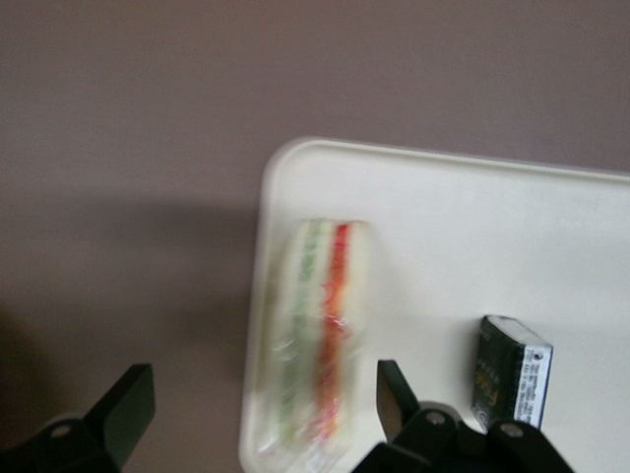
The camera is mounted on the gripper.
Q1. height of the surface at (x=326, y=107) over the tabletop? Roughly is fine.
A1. roughly 0.00 m

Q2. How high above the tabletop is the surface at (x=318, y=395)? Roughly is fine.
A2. roughly 0.07 m

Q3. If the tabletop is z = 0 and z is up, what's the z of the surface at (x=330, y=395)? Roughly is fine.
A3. roughly 0.07 m

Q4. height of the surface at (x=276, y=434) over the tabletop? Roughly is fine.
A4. roughly 0.07 m

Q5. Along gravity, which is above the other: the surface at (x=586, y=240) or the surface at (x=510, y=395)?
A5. the surface at (x=510, y=395)

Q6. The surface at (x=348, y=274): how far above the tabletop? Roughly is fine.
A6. roughly 0.05 m

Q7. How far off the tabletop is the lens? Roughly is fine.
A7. roughly 0.27 m

